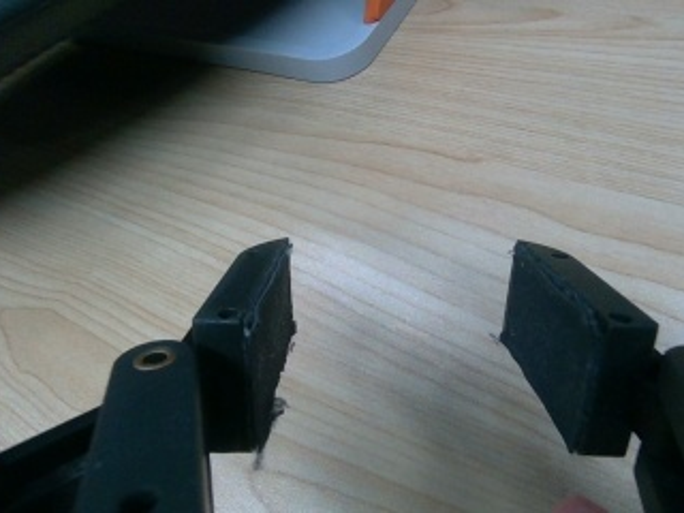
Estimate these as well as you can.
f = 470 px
how far away is pixel (499, 210) from the camera in this shot Roughly 158mm from the viewpoint.
Order pixel (558, 274) and pixel (103, 251) by distance to the camera: which is closest? The nearer one is pixel (558, 274).
Where along the depth axis is pixel (347, 315), counting from the camera? 149mm, roughly.
Depth estimate for pixel (197, 189), please. Somewhere near 197mm.
For this photo, is pixel (221, 317) or pixel (319, 355) closer to the camera? Looks like pixel (221, 317).
Find the real distance, not the image one, between pixel (558, 274) and pixel (197, 189). About 155mm.
How far off is pixel (221, 317) from pixel (103, 251)? 141mm or so.
